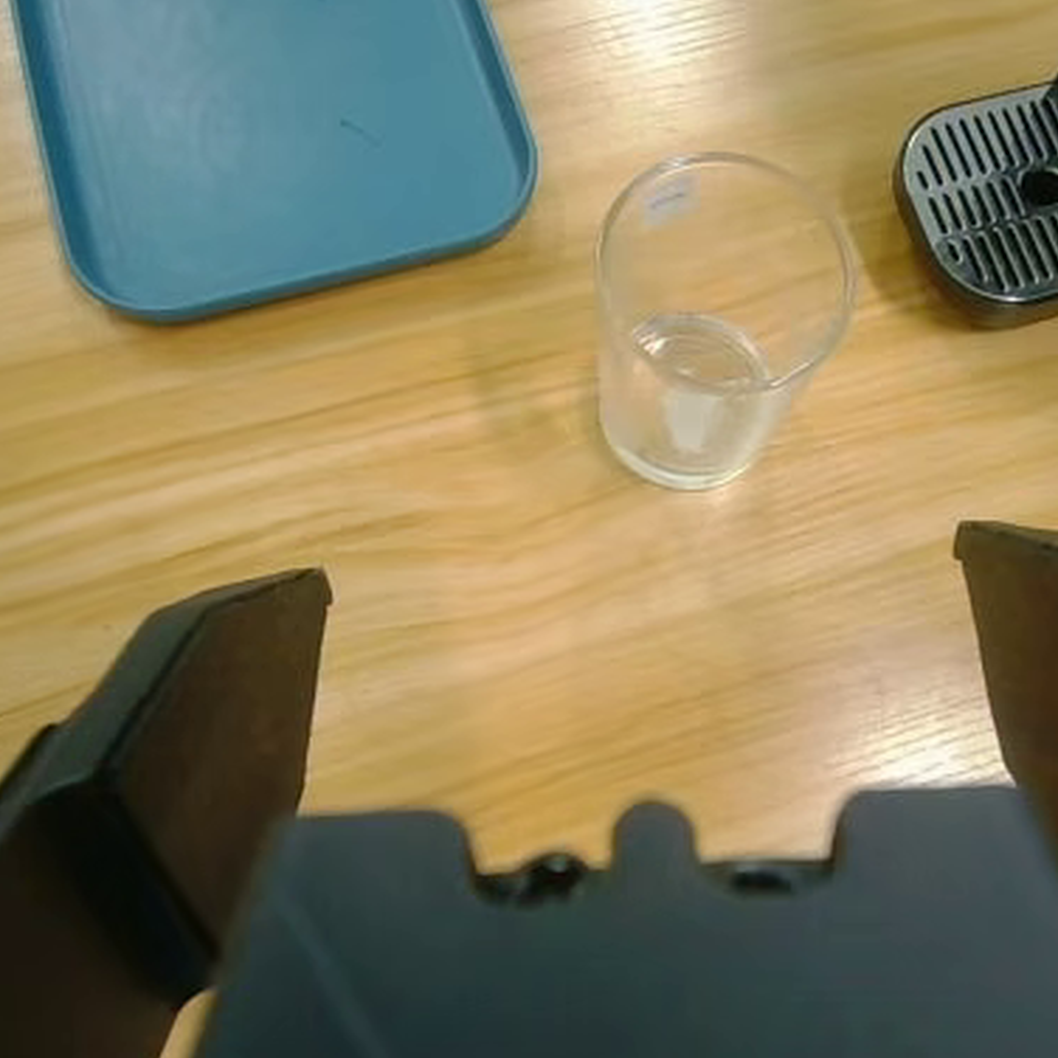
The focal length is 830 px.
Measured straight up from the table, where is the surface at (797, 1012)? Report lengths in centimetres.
It's 23.5 cm up.
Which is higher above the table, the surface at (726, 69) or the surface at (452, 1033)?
It's the surface at (452, 1033).
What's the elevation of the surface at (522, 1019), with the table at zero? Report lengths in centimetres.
Its height is 23.4 cm.
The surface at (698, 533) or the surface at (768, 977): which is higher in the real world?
It's the surface at (768, 977).
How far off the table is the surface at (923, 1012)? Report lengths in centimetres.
It's 23.6 cm up.
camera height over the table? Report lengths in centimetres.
The camera is at 28.4 cm.
